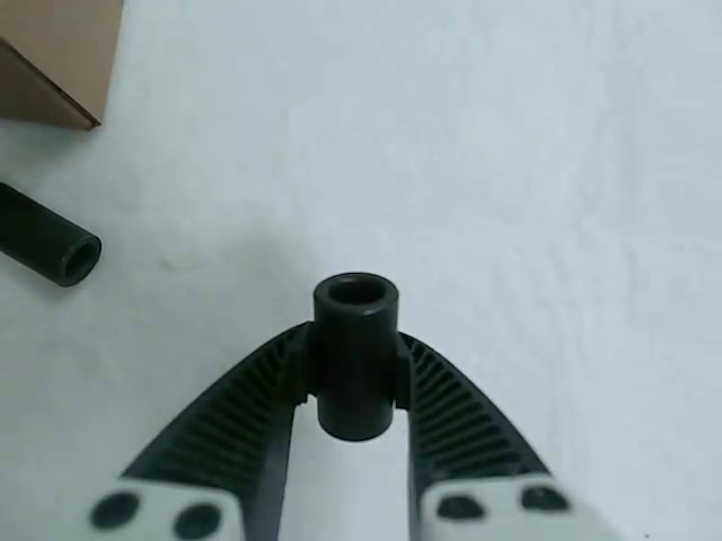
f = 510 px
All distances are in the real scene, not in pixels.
### Measure the straight-line distance from the spot at x=582, y=433 to the spot at x=495, y=523.
104 millimeters.

### Guess how far the spot at x=406, y=79 is from the lens.
174 millimeters.

### How far back from the lens is the spot at x=562, y=59?
175 millimeters.

### In this picture, how far from the camera is the spot at x=582, y=433?
161 millimeters.

